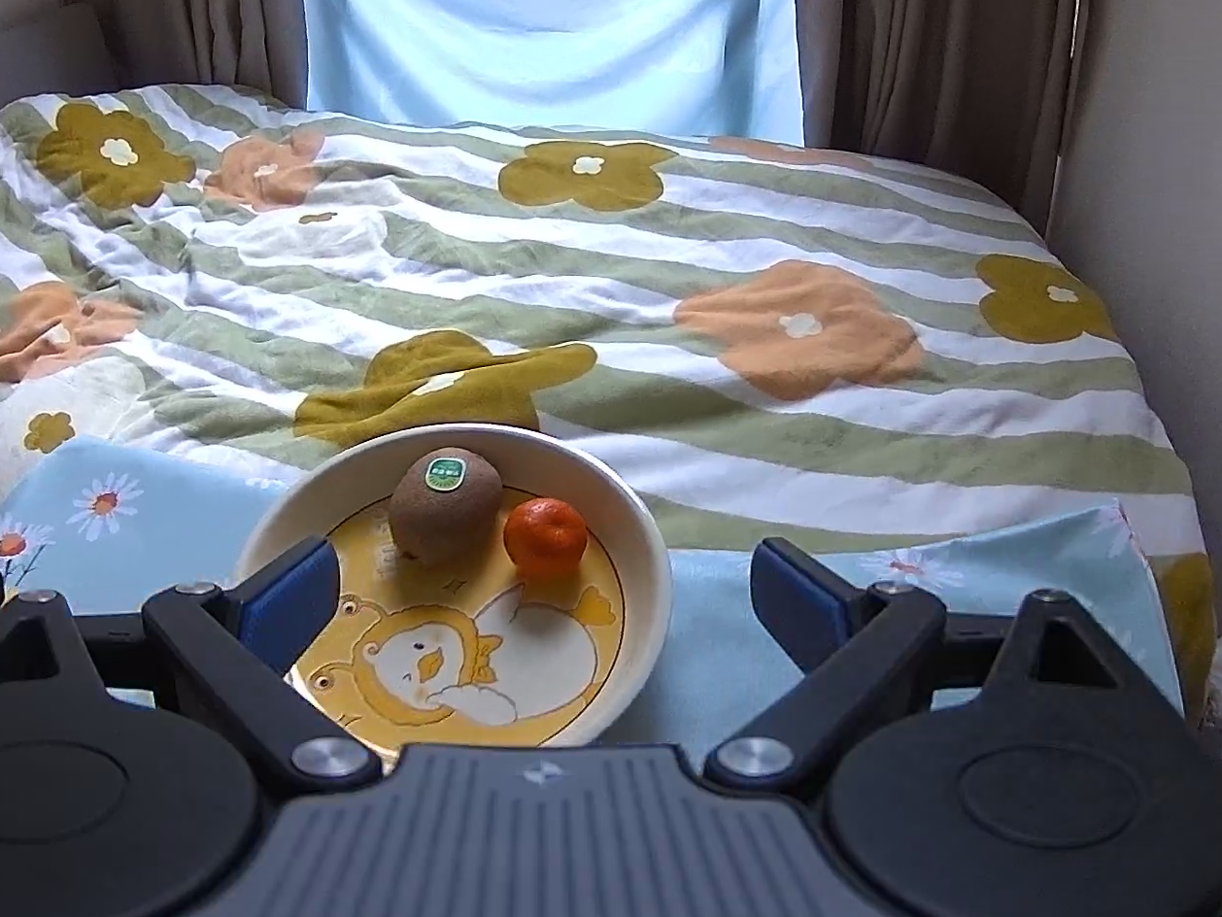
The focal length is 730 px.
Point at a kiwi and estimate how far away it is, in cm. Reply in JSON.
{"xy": [442, 508], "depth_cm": 33.7}
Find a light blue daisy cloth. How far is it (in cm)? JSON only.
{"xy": [107, 526], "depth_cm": 38.0}
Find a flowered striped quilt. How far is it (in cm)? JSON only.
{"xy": [825, 351], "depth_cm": 75.3}
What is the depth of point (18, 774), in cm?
4.4
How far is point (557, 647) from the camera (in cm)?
31.0
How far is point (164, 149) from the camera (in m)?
1.232
